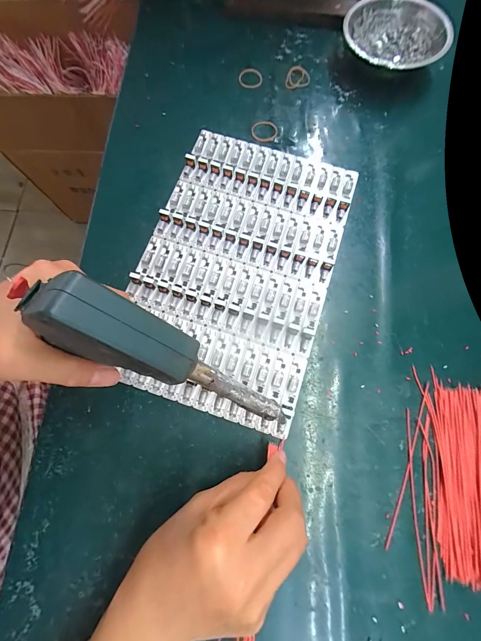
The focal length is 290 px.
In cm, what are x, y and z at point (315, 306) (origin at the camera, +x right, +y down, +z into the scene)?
(7.5, -1.5, 28.2)

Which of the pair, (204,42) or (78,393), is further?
(204,42)

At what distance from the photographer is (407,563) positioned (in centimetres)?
23.9

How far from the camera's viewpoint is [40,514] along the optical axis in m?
0.250

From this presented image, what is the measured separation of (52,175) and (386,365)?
1.005 metres

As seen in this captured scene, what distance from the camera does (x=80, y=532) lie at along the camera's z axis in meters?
0.244

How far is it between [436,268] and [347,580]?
0.295 metres

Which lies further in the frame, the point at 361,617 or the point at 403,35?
the point at 403,35

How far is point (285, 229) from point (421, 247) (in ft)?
0.485

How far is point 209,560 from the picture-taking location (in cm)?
16.5

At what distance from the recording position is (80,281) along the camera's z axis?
137 millimetres

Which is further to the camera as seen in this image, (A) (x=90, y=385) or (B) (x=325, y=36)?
(B) (x=325, y=36)

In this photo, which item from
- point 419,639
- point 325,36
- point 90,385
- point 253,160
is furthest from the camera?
point 325,36

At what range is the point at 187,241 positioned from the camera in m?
0.305

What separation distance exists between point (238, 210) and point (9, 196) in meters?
1.318

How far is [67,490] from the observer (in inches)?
9.97

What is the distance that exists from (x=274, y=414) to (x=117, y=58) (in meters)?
1.003

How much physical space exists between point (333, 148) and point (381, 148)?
56mm

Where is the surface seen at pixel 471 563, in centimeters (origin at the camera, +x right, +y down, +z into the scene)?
(18.4, 19.1, 23.2)

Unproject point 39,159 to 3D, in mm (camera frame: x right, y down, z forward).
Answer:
(-553, -447, 776)

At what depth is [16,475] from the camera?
277mm

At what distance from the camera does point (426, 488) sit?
24.9 cm

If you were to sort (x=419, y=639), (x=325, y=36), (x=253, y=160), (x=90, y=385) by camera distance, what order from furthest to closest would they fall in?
(x=325, y=36) → (x=253, y=160) → (x=419, y=639) → (x=90, y=385)
